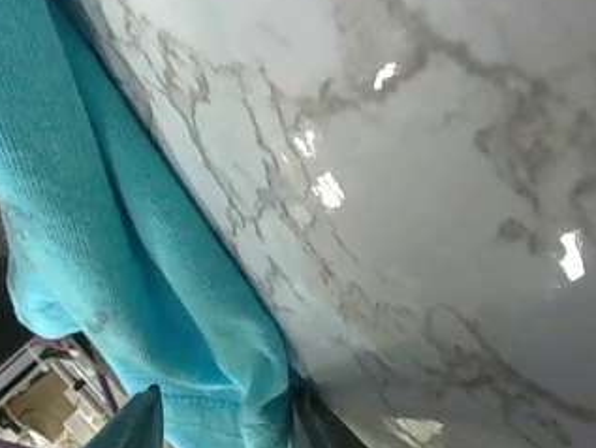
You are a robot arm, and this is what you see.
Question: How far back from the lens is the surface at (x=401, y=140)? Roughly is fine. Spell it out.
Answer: Six centimetres

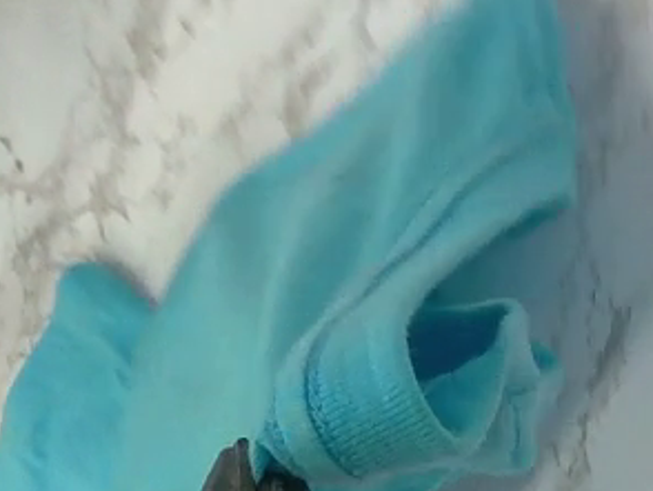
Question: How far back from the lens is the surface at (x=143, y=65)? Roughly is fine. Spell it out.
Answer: Forty centimetres

